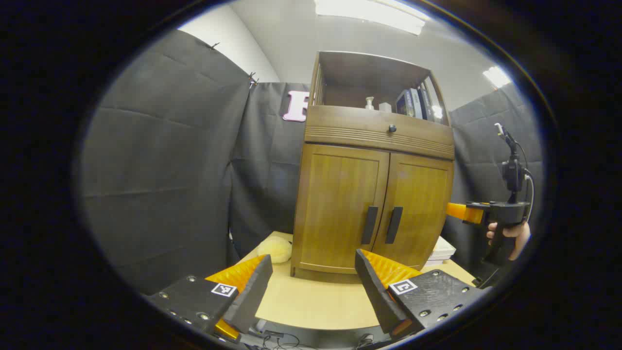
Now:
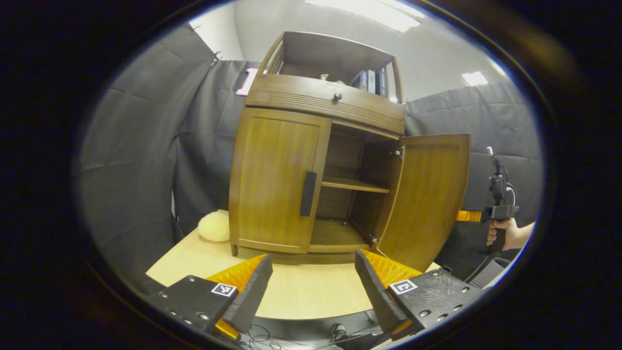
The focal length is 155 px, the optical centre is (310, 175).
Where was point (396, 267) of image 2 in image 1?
on the gripper
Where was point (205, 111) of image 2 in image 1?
[257, 135]
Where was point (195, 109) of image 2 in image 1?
[244, 133]
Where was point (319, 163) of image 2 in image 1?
moved
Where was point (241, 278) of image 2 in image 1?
on the gripper
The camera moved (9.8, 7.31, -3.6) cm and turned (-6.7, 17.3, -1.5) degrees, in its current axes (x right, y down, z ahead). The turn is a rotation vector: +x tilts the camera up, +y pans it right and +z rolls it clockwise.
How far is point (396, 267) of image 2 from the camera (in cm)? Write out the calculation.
In image 1: it moves with the camera, so can't triangulate
Estimated depth ~ 8.2 cm
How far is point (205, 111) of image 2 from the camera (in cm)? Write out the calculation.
In image 1: (257, 135)
Lens distortion: too large to triangulate
Estimated depth ~ 66.0 cm
